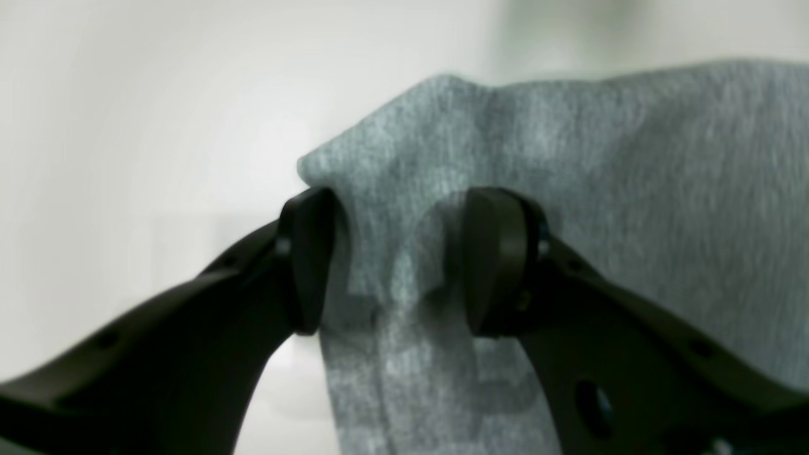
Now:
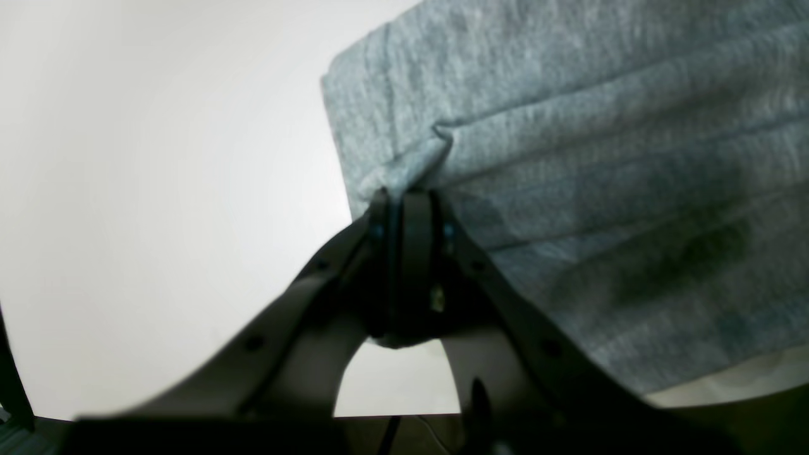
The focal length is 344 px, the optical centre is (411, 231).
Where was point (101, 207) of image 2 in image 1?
out of view
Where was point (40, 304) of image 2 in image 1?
out of view
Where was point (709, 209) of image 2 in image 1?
out of view
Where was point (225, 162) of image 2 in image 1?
out of view
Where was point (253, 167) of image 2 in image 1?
out of view
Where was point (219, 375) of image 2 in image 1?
on the gripper
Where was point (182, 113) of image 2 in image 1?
out of view
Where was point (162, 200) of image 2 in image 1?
out of view
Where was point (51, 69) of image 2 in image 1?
out of view
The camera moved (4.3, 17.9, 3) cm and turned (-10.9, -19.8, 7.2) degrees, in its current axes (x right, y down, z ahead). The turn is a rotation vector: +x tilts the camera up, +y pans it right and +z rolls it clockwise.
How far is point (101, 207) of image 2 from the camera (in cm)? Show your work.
In image 1: out of view, so can't triangulate
Depth by eye ≈ 21.3 cm
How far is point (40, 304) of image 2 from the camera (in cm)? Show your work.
In image 1: out of view, so can't triangulate
Depth by eye ≈ 26.1 cm
